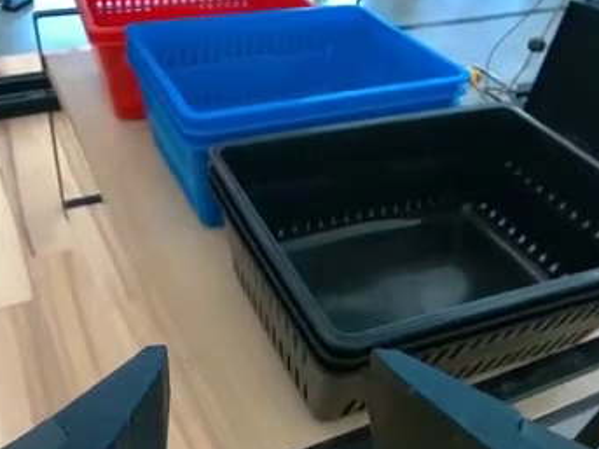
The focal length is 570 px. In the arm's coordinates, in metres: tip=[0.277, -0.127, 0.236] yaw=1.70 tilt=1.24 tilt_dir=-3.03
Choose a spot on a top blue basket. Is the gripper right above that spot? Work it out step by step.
Top blue basket: at (282, 70)
Spot straight below the gripper: below the image
Offset right in the image ≈ 0.030 m
Offset up in the image ≈ 0.285 m
Image right, in the arm's axes = (cos(yaw), sin(yaw)) = (cos(1.70), sin(1.70)) = (-0.129, 0.992)
Image up, in the arm's axes = (-sin(yaw), cos(yaw)) = (-0.992, -0.129)
Move = offset right × image right + offset up × image up = 0.030 × (-0.129, 0.992) + 0.285 × (-0.992, -0.129) = (-0.287, -0.007) m
New position = tip + move = (0.277, -0.127) + (-0.287, -0.007) = (-0.010, -0.134) m
Length of the move = √((-0.287)² + (-0.007)²) = 0.287 m
Lined up (within 0.02 m)? 0.287 ≥ 0.02, so no
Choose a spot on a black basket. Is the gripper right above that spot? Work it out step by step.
Black basket: at (440, 240)
Spot straight below the gripper: below the image
Offset right in the image ≈ 0.100 m
Offset up in the image ≈ 0.151 m
Image right, in the arm's axes = (cos(yaw), sin(yaw)) = (cos(1.70), sin(1.70)) = (-0.129, 0.992)
Image up, in the arm's axes = (-sin(yaw), cos(yaw)) = (-0.992, -0.129)
Move = offset right × image right + offset up × image up = 0.100 × (-0.129, 0.992) + 0.151 × (-0.992, -0.129) = (-0.163, 0.080) m
New position = tip + move = (0.277, -0.127) + (-0.163, 0.080) = (0.114, -0.047) m
Length of the move = √((-0.163)² + 0.080²) = 0.182 m
Lined up (within 0.02 m)? 0.182 ≥ 0.02, so no
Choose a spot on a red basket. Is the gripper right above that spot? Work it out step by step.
Red basket: at (117, 0)
Spot straight below the gripper: below the image
Offset right in the image ≈ -0.087 m
Offset up in the image ≈ 0.379 m
Image right, in the arm's axes = (cos(yaw), sin(yaw)) = (cos(1.70), sin(1.70)) = (-0.129, 0.992)
Image up, in the arm's axes = (-sin(yaw), cos(yaw)) = (-0.992, -0.129)
Move = offset right × image right + offset up × image up = -0.087 × (-0.129, 0.992) + 0.379 × (-0.992, -0.129) = (-0.365, -0.135) m
New position = tip + move = (0.277, -0.127) + (-0.365, -0.135) = (-0.088, -0.262) m
Length of the move = √((-0.365)² + (-0.135)²) = 0.389 m
Lined up (within 0.02 m)? 0.389 ≥ 0.02, so no
